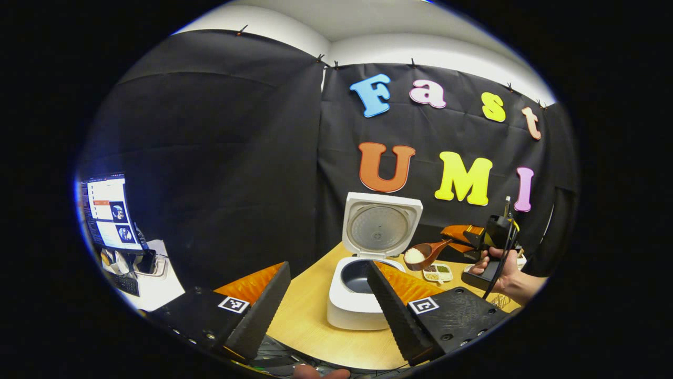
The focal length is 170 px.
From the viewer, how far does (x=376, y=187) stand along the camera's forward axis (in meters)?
0.88

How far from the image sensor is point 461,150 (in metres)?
0.67

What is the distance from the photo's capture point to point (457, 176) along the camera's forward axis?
0.70 m

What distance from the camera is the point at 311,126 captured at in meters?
0.87

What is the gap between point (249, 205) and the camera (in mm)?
642

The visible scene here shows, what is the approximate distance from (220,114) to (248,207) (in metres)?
0.45

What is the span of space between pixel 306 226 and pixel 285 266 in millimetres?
825

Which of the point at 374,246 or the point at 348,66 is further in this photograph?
the point at 348,66

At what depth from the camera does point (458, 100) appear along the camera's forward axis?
2.026 ft

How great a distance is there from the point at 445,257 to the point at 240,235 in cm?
104.8

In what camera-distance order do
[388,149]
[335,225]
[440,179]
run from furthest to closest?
1. [335,225]
2. [388,149]
3. [440,179]

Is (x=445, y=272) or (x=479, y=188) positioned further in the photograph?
(x=479, y=188)

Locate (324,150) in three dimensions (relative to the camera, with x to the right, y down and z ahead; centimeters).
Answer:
(-6.4, -26.8, 93.7)

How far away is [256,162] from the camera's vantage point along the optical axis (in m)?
0.65

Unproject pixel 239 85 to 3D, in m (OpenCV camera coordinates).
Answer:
(-0.398, -0.498, 0.470)

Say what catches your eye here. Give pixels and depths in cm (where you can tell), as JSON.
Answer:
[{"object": "open cooker", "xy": [363, 287], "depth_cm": 44.6}, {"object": "spoon", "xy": [427, 254]}]

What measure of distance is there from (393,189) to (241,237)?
0.79 meters

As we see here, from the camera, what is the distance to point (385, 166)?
858 mm
